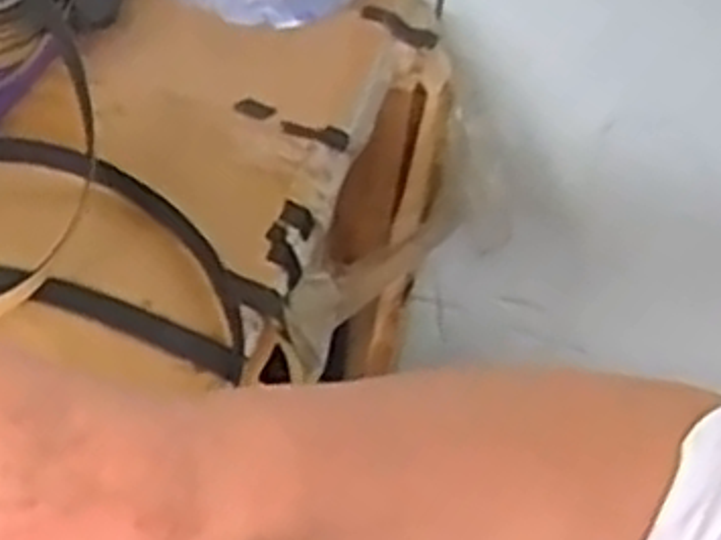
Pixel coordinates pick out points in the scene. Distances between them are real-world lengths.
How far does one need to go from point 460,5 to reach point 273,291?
1.875 ft

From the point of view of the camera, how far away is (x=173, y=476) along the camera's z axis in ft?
0.779

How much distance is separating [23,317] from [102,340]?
33 mm

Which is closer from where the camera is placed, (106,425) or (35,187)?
(106,425)

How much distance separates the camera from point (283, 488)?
26.1 cm

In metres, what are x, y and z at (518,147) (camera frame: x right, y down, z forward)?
(0.102, -0.080, 0.841)

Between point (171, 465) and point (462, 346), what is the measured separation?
0.724 meters

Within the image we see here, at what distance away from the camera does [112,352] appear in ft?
1.680

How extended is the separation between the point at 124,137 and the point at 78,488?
16.14 inches

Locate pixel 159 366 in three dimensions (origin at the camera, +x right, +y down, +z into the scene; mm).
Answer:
(-82, 39, 514)

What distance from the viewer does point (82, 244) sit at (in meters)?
0.535

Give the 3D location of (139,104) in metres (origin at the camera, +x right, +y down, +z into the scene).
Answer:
(-0.112, -0.083, 0.639)

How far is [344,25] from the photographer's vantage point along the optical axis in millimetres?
719

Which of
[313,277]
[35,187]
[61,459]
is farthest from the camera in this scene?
[313,277]

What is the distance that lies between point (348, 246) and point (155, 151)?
23.5 cm

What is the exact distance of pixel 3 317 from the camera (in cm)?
50.4

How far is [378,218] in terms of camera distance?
806 mm

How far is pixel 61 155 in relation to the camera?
0.564 metres

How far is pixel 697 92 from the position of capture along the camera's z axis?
3.633ft

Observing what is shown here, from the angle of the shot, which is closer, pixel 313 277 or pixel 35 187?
pixel 35 187

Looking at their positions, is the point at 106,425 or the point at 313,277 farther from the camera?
the point at 313,277

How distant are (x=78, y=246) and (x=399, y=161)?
29.1 centimetres

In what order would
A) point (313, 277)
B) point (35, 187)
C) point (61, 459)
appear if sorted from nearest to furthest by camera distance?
point (61, 459)
point (35, 187)
point (313, 277)
